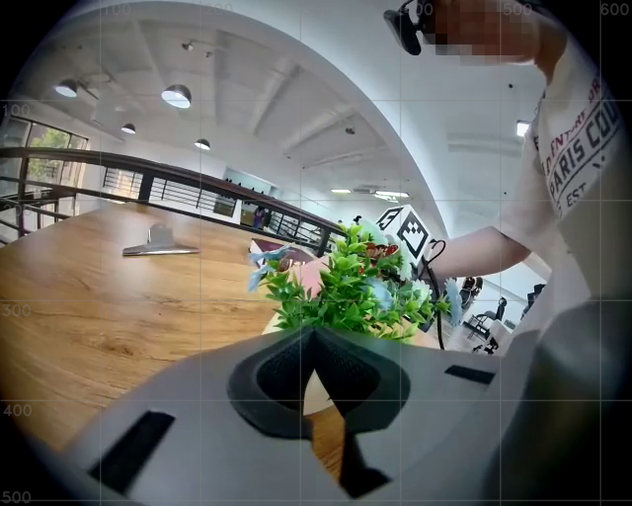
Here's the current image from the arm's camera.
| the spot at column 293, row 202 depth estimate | 5.99 m. |
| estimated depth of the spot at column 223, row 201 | 4.60 m. |
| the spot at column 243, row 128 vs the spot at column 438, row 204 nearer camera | The spot at column 438, row 204. |
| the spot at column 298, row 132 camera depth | 3.45 m. |
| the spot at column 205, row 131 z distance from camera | 3.25 m. |
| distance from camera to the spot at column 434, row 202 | 2.08 m. |
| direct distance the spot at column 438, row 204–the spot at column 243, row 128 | 5.81 m. |
